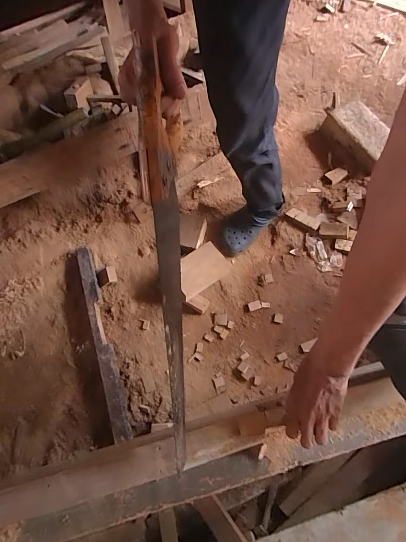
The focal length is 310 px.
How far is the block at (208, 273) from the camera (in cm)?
96.1
